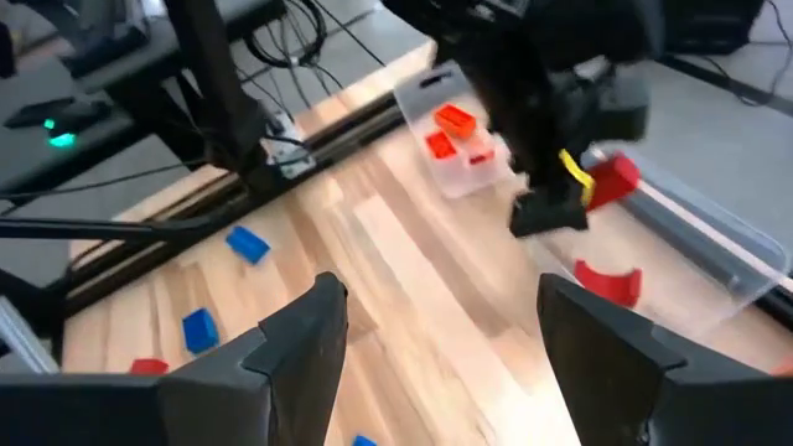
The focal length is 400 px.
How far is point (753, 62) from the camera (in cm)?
169.3
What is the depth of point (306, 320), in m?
0.078
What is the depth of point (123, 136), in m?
0.806
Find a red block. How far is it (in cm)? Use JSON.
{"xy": [617, 289], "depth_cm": 39.9}
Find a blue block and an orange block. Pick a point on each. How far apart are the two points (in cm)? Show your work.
Blue block: at (200, 327), depth ~ 49.9 cm
Orange block: at (455, 122), depth ~ 59.4 cm
Gap in the image plane ~ 43.5 cm
Depth gap = 59.4 - 49.9 = 9.5 cm
Distance = sqrt(gap in the image plane**2 + depth gap**2) = sqrt(43.5**2 + 9.5**2) = 44.5 cm
